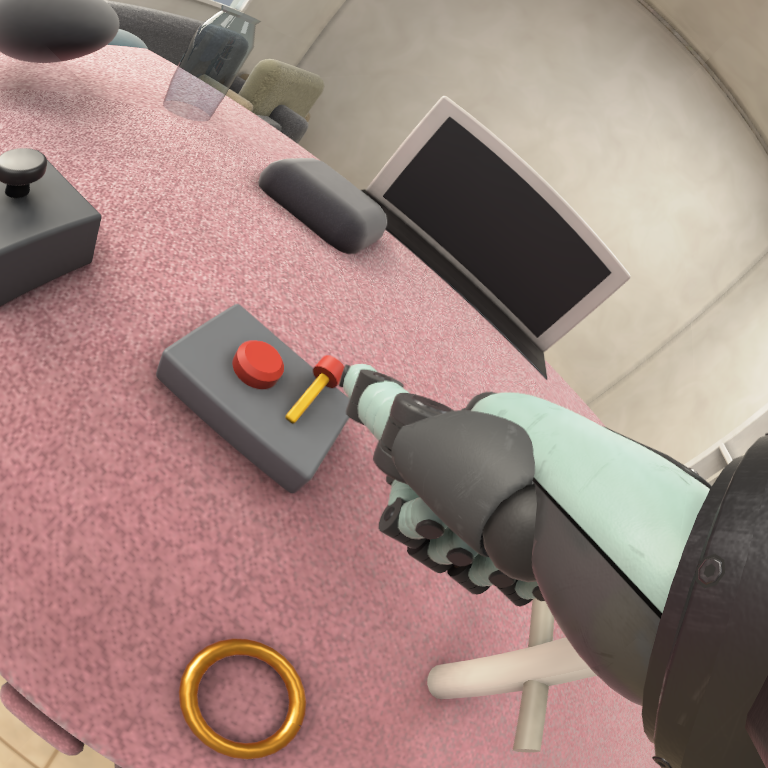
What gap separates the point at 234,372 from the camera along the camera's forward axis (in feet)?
0.836

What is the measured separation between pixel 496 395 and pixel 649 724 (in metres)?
0.096

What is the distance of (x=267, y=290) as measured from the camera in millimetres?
379

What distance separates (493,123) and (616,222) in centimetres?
118.8

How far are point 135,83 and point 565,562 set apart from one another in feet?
2.990

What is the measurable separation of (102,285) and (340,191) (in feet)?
1.250

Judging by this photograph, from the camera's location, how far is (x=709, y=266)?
2.327 metres

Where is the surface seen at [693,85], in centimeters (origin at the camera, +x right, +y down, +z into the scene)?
(230.4, -222.2, 166.1)

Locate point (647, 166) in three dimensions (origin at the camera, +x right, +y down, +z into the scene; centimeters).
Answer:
(196.2, -162.0, 215.6)

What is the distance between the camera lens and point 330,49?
234.3 centimetres

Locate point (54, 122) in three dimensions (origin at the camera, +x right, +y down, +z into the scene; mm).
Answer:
(-433, -344, 304)

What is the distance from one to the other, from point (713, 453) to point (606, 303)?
5.855 ft

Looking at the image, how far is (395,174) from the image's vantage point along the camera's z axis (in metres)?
0.739

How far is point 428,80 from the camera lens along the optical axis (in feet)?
7.639

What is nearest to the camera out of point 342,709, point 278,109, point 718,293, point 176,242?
point 342,709

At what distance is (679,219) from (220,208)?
3.268 m

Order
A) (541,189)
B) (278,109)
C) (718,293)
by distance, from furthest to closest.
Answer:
1. (718,293)
2. (278,109)
3. (541,189)

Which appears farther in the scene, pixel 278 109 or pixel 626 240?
pixel 626 240

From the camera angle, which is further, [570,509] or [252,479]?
[252,479]

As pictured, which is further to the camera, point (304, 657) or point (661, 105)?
point (661, 105)

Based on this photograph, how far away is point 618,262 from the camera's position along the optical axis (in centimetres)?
69.0

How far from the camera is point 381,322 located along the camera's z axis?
0.480 m

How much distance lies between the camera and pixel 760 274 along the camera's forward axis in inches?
79.97
